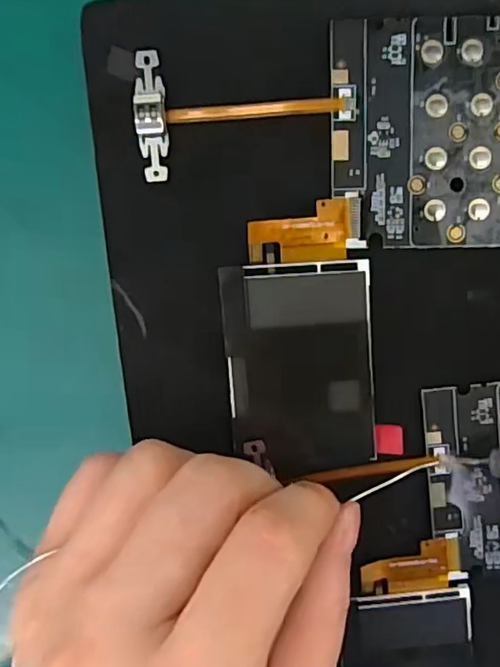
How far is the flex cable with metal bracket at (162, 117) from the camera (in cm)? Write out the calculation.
Endpoints: (132, 107), (355, 107)
Physical size ≈ 6.2 cm
Apparent size = 355 - 132 = 223 px
Focal length ≈ 570 px
Depth = focal length · physical size / apparent size = 570 · 6.2 / 223 = 15.8 cm
